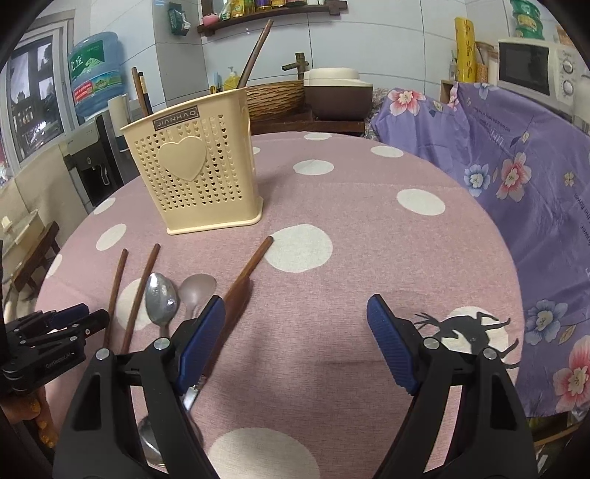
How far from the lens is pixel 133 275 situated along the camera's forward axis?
8.70 inches

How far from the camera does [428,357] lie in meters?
0.063

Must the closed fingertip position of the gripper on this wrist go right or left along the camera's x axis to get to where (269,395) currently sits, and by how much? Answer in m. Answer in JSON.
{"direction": "left", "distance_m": 0.019}

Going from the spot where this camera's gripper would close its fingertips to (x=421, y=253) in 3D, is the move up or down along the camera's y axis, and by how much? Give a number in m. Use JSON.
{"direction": "up", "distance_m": 0.021}

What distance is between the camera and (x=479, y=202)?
23.16 inches

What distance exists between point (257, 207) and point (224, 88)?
1079mm

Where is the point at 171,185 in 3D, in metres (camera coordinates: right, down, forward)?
(-0.144, -0.061, 0.230)

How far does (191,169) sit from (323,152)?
29.7cm

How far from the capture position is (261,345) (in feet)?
0.508

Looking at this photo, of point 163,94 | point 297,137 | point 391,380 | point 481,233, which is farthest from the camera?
point 163,94

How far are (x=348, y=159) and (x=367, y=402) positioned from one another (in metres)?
0.389

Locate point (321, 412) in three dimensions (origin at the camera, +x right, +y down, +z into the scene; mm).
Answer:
(17, 112, 113)

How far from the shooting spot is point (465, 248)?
203 millimetres

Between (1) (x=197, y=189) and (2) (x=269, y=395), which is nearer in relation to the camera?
(2) (x=269, y=395)

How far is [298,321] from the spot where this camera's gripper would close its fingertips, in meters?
0.049

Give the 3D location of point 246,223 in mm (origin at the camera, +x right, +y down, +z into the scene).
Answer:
(-59, -18, 269)

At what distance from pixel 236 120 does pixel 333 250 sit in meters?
0.160

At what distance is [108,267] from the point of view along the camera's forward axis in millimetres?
235

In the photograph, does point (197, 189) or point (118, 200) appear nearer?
point (197, 189)

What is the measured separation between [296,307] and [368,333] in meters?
0.062

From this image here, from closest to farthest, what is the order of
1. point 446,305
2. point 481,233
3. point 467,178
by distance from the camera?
point 446,305 → point 481,233 → point 467,178

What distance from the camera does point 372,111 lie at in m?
0.681

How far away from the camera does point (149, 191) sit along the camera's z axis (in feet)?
0.758

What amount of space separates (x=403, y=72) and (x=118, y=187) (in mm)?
1474

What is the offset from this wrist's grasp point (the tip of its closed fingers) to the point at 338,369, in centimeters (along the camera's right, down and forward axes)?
(2.8, 5.4, 0.6)

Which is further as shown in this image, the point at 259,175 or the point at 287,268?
the point at 259,175

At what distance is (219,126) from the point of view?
191 mm
